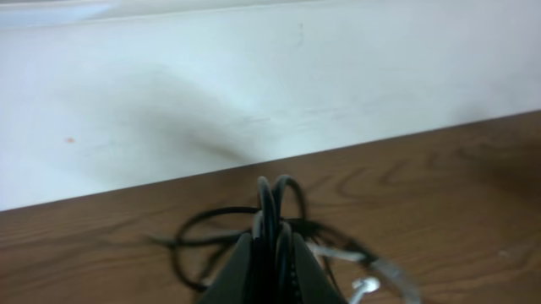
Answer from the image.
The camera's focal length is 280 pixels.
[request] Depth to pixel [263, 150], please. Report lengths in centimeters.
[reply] 58.8
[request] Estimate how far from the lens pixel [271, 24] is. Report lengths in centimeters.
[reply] 35.7
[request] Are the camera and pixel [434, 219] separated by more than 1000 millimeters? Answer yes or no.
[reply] no
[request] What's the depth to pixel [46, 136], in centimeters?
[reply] 41.2
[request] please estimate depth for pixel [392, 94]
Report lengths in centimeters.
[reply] 54.3
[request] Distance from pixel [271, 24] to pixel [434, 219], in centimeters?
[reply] 50.0
